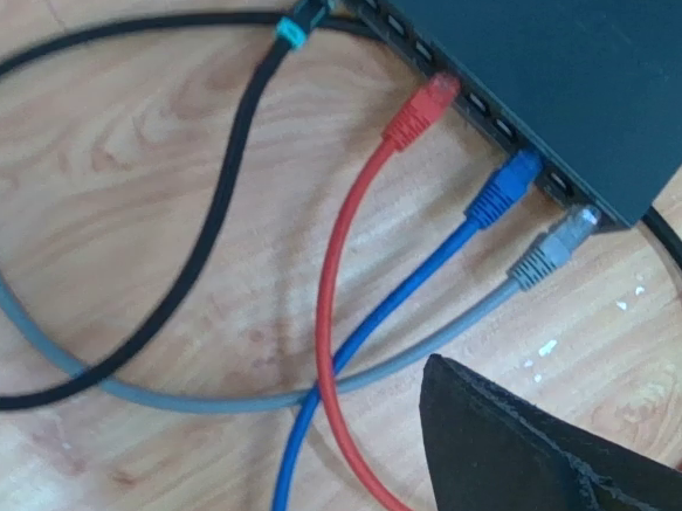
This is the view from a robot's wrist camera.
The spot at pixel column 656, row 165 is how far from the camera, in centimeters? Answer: 31.6 centimeters
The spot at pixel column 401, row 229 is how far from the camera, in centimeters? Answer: 32.4 centimeters
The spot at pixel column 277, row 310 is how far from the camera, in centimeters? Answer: 31.0 centimeters
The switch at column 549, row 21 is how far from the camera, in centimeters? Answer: 30.7 centimeters
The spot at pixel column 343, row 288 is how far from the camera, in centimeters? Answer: 31.7 centimeters
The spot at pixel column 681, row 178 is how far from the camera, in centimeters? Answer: 35.7 centimeters
